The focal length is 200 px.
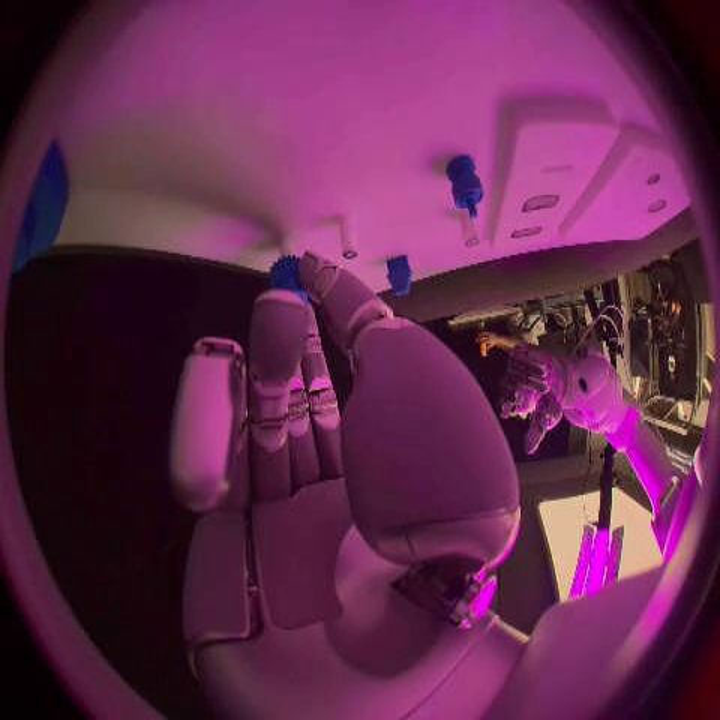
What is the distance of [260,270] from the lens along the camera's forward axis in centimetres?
13.6

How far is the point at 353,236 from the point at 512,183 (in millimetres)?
86

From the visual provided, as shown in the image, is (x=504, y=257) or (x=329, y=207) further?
(x=504, y=257)

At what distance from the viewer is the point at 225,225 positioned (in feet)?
0.269

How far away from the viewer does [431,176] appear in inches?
2.93

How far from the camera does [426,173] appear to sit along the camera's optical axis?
2.87 inches

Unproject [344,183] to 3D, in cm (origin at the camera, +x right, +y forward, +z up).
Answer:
(-0.5, 7.7, 6.3)

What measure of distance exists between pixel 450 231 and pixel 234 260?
150mm

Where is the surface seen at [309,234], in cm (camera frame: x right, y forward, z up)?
(-2.7, 11.0, 6.1)

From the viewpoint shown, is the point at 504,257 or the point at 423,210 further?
the point at 504,257

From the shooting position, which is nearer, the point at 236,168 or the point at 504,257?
the point at 236,168

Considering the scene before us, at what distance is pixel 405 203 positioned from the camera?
0.094 meters

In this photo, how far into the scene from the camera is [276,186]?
70 millimetres

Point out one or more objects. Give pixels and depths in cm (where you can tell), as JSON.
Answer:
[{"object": "task board", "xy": [227, 135]}, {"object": "blue peg", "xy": [465, 183], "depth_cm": 6.4}]

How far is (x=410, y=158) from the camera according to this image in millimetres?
65

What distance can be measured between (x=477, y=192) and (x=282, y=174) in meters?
0.081

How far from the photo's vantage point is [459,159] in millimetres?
63

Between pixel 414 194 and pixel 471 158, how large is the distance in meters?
0.032
